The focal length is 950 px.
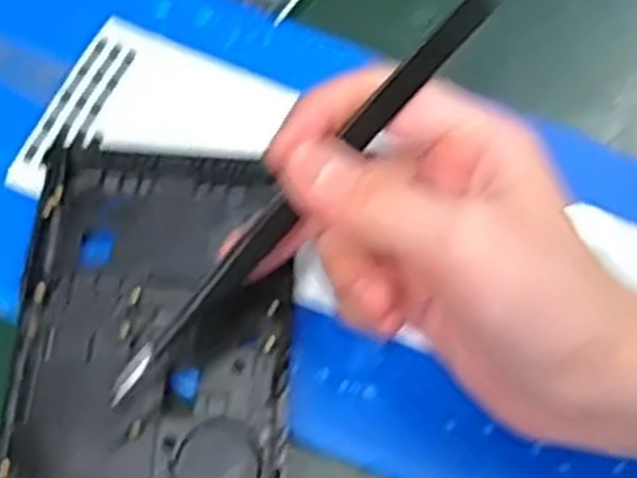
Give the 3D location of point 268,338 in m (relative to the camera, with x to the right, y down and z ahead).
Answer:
(-0.014, 0.028, 0.264)

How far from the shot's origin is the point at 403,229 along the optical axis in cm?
22.1

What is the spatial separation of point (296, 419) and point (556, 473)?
7.4 centimetres

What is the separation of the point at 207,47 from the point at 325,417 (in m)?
0.131

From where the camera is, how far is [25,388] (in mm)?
253

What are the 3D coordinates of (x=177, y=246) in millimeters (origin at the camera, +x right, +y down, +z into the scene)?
(-41, 2, 278)

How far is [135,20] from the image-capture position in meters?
0.317

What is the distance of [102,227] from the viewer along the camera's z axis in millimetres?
279

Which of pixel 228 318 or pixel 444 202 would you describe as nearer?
pixel 444 202

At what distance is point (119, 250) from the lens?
27.6cm

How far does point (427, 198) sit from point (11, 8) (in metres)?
0.168

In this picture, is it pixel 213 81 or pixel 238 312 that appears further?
pixel 213 81

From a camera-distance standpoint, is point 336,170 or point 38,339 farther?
point 38,339

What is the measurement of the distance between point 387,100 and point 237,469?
10.5 cm

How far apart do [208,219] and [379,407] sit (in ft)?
0.247

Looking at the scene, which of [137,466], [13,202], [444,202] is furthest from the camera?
[13,202]

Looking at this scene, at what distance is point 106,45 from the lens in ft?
1.022

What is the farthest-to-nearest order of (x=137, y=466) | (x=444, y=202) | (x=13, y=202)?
(x=13, y=202)
(x=137, y=466)
(x=444, y=202)

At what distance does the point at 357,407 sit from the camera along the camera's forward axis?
265 mm

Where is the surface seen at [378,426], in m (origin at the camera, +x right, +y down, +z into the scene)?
(0.017, 0.052, 0.263)

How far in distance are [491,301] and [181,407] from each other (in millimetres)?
92

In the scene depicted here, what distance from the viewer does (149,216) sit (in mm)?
283

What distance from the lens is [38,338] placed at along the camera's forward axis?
0.259 meters
